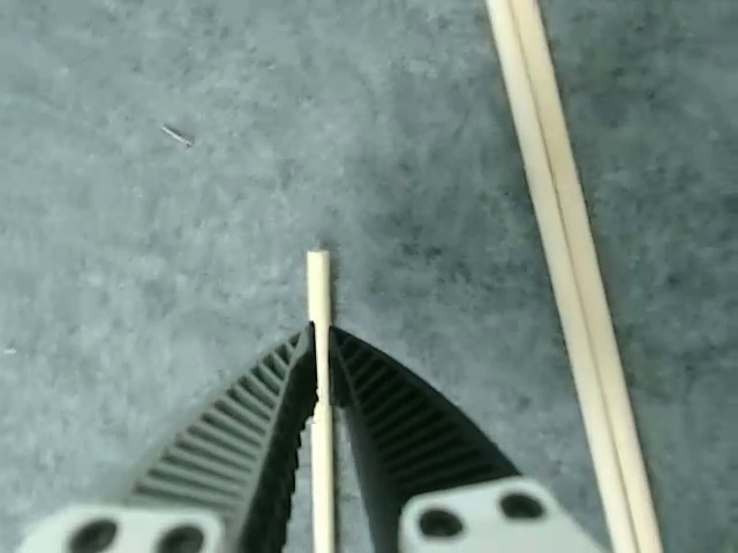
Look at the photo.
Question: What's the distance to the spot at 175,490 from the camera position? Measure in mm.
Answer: About 82 mm

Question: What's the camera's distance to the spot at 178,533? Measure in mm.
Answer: About 74 mm

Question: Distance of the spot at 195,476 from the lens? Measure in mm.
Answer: About 85 mm

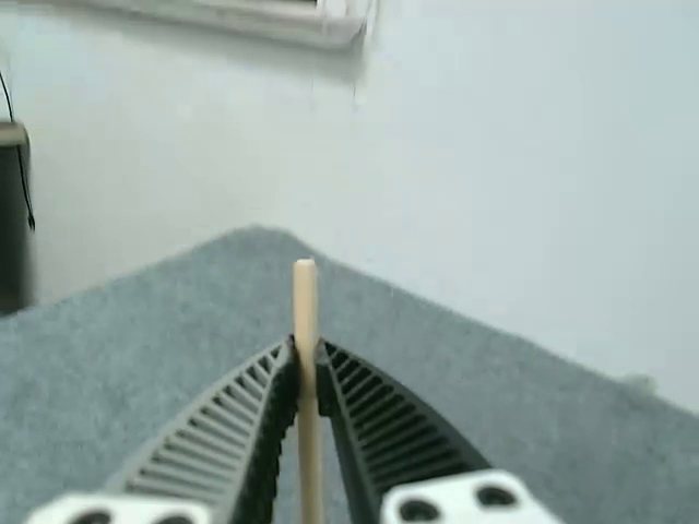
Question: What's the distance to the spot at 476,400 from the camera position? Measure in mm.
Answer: About 454 mm

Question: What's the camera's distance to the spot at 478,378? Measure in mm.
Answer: About 478 mm

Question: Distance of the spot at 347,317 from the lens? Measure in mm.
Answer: About 522 mm

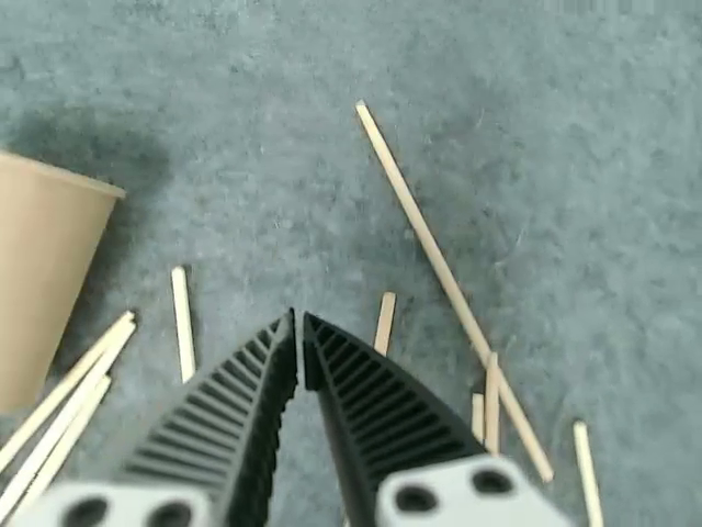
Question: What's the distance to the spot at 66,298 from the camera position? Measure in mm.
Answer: About 190 mm

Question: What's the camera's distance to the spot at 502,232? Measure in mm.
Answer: About 227 mm

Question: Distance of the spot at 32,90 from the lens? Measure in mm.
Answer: About 212 mm

